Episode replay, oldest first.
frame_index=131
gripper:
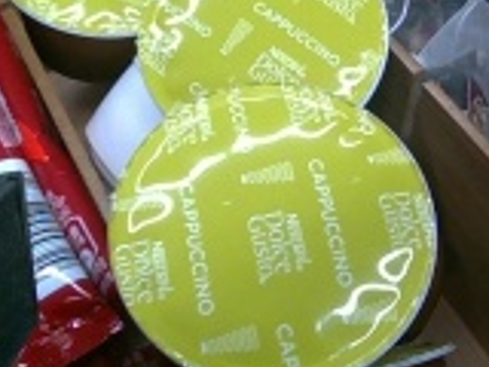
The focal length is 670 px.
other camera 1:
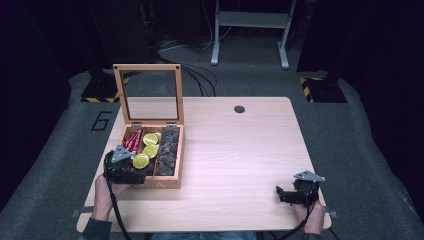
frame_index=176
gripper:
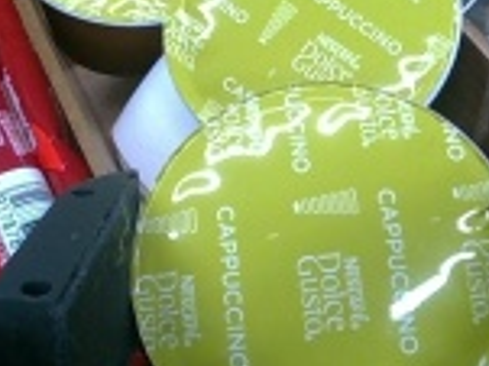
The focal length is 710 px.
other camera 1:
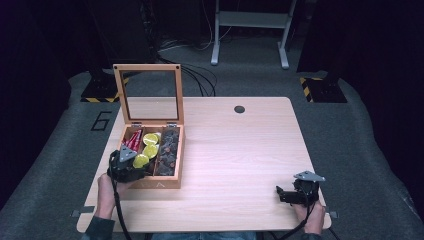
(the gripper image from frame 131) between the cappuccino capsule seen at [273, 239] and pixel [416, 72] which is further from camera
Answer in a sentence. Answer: Comparing how far the cappuccino capsule seen at [273, 239] and pixel [416, 72] are from the camera, the farther is pixel [416, 72].
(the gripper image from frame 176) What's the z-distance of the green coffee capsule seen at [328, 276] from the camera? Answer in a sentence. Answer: From the lens, the green coffee capsule seen at [328, 276] is about 8.1 centimeters away.
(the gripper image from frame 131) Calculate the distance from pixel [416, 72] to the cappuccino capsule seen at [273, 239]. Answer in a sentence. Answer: The direct distance between pixel [416, 72] and the cappuccino capsule seen at [273, 239] works out to 5.6 centimeters.
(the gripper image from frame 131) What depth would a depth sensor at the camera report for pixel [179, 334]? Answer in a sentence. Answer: As far as I can tell, pixel [179, 334] is 10.3 centimeters from the camera.
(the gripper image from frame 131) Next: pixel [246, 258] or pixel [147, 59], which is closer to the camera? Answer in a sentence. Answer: Looking at pixel [246, 258] and pixel [147, 59], the camera sits closer to pixel [246, 258].
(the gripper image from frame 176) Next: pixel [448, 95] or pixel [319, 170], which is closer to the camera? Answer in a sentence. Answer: Of pixel [448, 95] and pixel [319, 170], nearest the camera position is pixel [319, 170].
